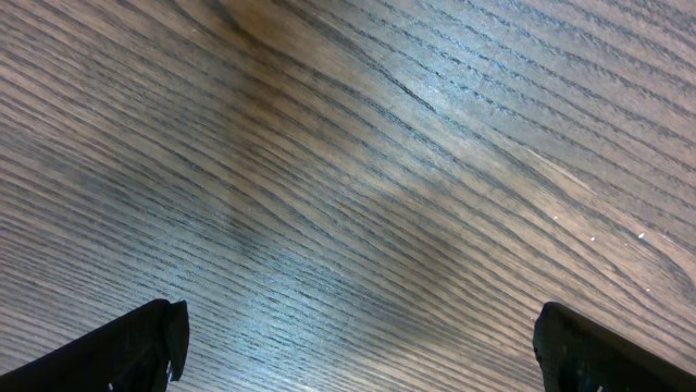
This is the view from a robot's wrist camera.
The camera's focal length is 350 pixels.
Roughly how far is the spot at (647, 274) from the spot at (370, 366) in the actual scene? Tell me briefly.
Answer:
Approximately 119 millimetres.
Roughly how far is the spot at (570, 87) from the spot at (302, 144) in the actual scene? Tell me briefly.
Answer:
Approximately 91 millimetres.
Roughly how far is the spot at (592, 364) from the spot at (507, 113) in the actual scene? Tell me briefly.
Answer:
Approximately 79 millimetres.
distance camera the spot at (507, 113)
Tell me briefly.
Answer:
I'd say 118 millimetres.
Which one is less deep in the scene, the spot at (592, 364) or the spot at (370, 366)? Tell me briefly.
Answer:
Pretty sure it's the spot at (592, 364).
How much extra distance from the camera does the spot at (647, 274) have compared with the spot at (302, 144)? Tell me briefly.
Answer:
The spot at (647, 274) is farther by 26 millimetres.
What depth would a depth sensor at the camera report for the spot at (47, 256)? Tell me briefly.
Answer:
Estimated at 120 millimetres.
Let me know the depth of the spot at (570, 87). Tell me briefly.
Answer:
Roughly 117 millimetres.
